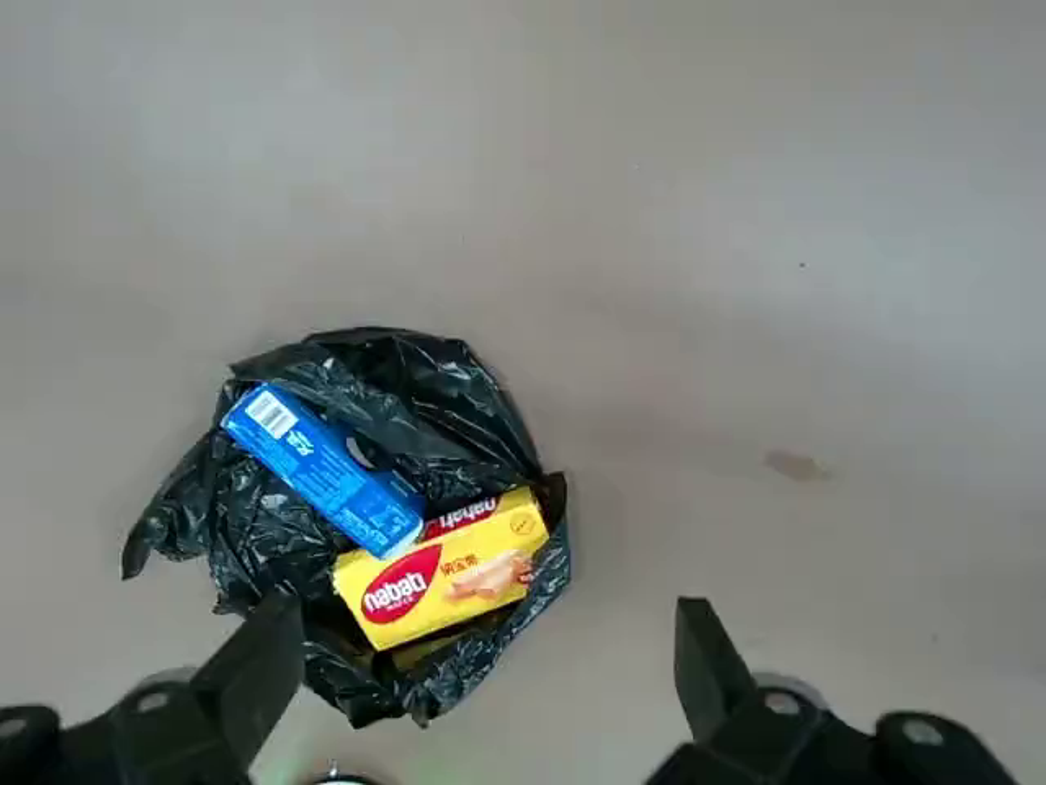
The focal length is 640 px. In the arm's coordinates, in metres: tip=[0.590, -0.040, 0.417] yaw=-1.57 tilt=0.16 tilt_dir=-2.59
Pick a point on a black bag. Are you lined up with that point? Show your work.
Black bag: at (430, 416)
Going straight down, the gripper lands at: (483, 335)
Gap right in the image: about -0.046 m
Gap up in the image: about -0.062 m
Image right, in the arm's axes = (cos(yaw), sin(yaw)) = (cos(-1.57), sin(-1.57)) = (0.001, -1.000)
Image up, in the arm's axes = (-sin(yaw), cos(yaw)) = (1.000, 0.001)
Move = gap right * image right + gap up * image up = -0.046 * (0.001, -1.000) + (-0.062) * (1.000, 0.001) = (-0.062, 0.046) m
Target = tip + move = (0.590, -0.040) + (-0.062, 0.046) = (0.528, 0.006) m
Distance to move = sqrt((-0.062)^2 + 0.046^2) = 0.077 m
Lined up (within 0.02 m)? 0.077 >= 0.02, so no
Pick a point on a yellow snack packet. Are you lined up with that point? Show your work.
Yellow snack packet: at (466, 568)
Going straight down, the gripper lands at: (483, 335)
Gap right in the image: about -0.021 m
Gap up in the image: about -0.211 m
Image right, in the arm's axes = (cos(yaw), sin(yaw)) = (cos(-1.57), sin(-1.57)) = (0.001, -1.000)
Image up, in the arm's axes = (-sin(yaw), cos(yaw)) = (1.000, 0.001)
Move = gap right * image right + gap up * image up = -0.021 * (0.001, -1.000) + (-0.211) * (1.000, 0.001) = (-0.211, 0.021) m
Target = tip + move = (0.590, -0.040) + (-0.211, 0.021) = (0.379, -0.019) m
Distance to move = sqrt((-0.211)^2 + 0.021^2) = 0.212 m
Lined up (within 0.02 m)? 0.212 >= 0.02, so no
